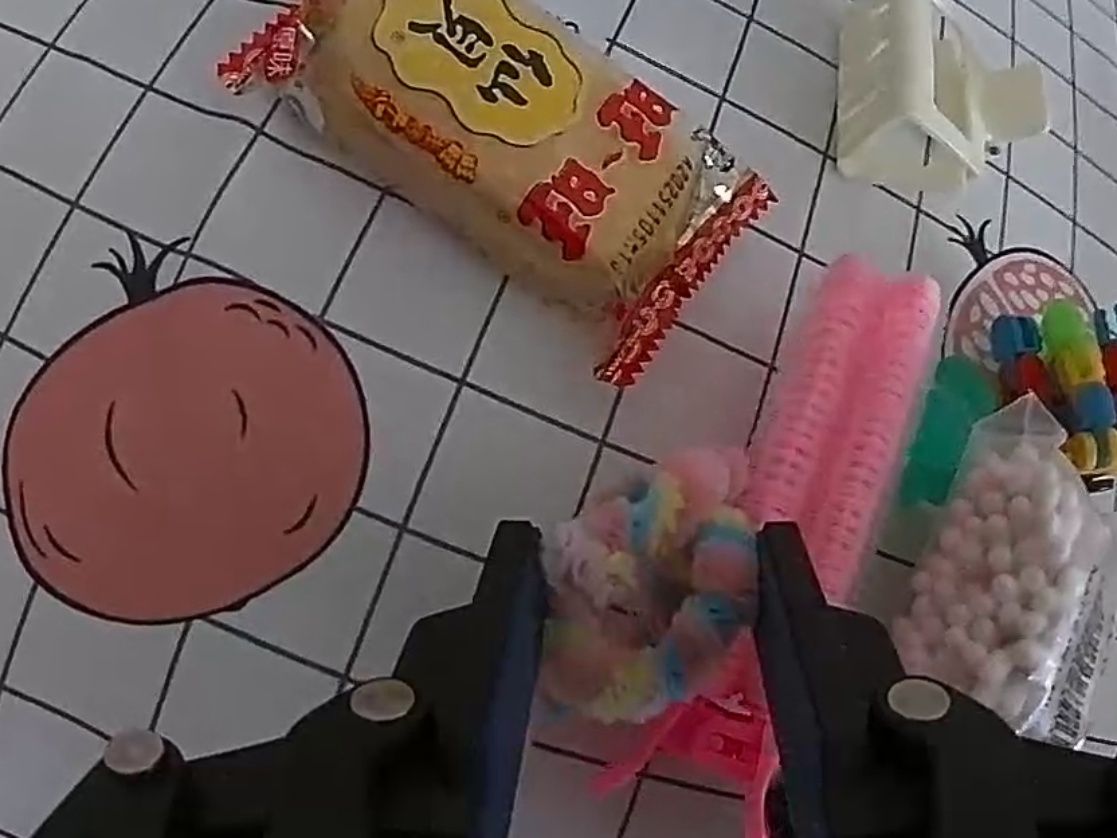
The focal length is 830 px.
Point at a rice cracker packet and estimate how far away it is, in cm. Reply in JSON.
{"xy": [410, 53], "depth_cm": 13.6}
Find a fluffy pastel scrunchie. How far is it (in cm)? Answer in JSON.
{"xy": [655, 567], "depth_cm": 11.1}
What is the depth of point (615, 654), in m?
0.106
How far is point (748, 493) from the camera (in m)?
0.136
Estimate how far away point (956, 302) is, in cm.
19.8
